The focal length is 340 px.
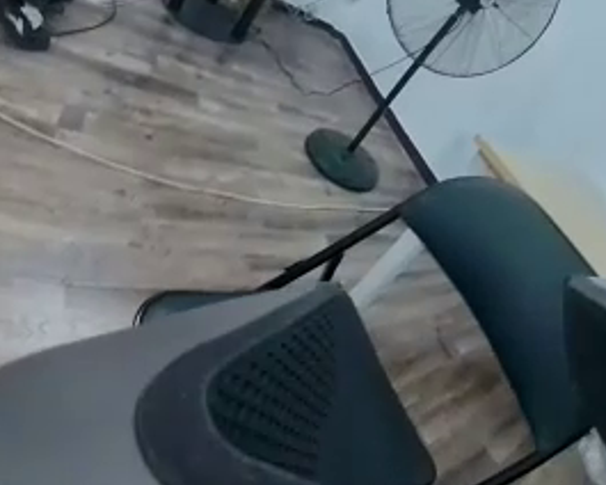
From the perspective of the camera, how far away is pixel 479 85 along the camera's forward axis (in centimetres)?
172.8

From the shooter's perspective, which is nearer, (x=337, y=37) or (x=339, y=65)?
(x=339, y=65)

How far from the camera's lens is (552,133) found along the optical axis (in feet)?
4.502

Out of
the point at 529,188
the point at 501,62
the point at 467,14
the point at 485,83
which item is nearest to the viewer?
the point at 529,188

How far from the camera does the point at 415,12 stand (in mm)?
1091

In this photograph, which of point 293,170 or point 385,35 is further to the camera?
point 385,35

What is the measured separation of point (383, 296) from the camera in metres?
1.378

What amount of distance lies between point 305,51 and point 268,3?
52.2cm

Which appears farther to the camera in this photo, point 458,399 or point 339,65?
point 339,65

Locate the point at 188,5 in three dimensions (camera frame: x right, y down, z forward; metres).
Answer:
(-0.825, -1.354, 1.934)

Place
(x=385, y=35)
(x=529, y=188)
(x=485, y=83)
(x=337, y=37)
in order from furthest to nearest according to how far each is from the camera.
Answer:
(x=337, y=37), (x=385, y=35), (x=485, y=83), (x=529, y=188)

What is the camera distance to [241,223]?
1.288 meters

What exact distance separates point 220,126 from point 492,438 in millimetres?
1599

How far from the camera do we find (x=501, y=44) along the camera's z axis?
116.1 centimetres

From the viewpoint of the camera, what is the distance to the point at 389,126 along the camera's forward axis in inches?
93.81

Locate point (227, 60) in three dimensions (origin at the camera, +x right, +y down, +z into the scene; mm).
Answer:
(-473, -946, 1831)

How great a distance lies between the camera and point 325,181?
1645 millimetres

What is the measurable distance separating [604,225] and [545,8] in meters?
1.011

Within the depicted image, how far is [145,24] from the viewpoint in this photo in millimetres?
1624

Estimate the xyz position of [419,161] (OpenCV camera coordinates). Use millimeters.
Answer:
(742, -516, 2164)

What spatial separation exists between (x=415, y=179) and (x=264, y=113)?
99.1 centimetres

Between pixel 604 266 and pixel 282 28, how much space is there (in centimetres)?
273.7

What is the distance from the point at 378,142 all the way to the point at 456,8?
3.662 ft
